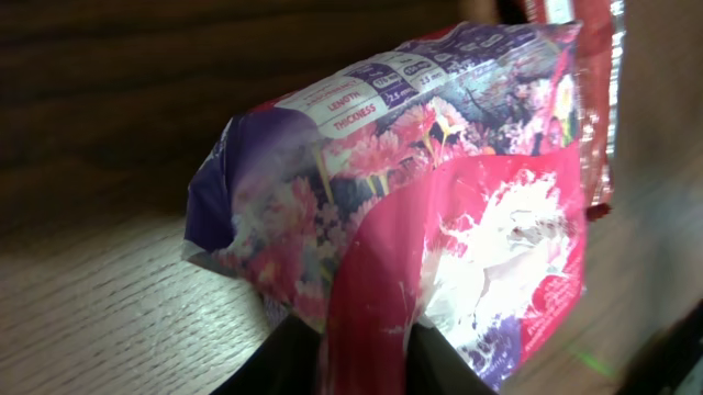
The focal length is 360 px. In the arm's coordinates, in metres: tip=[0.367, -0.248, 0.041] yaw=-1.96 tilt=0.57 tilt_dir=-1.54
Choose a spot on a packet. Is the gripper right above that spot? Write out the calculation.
Packet: at (387, 188)
Going straight down, the gripper lands at: (287, 260)
Error right in the picture ~ -0.001 m
Error up in the picture ~ 0.041 m
Picture right, in the arm's axes = (cos(yaw), sin(yaw)) = (cos(-1.96), sin(-1.96)) = (-0.379, -0.925)
Picture up, in the arm's axes = (-sin(yaw), cos(yaw)) = (0.925, -0.379)
Move = error right * picture right + error up * picture up = -0.001 * (-0.379, -0.925) + 0.041 * (0.925, -0.379) = (0.038, -0.015) m
New position = tip + move = (0.367, -0.248) + (0.038, -0.015) = (0.405, -0.263) m
Length of the move = sqrt(0.038**2 + (-0.015)**2) = 0.041 m
Lined up (within 0.02 m)? 0.041 >= 0.02, so no
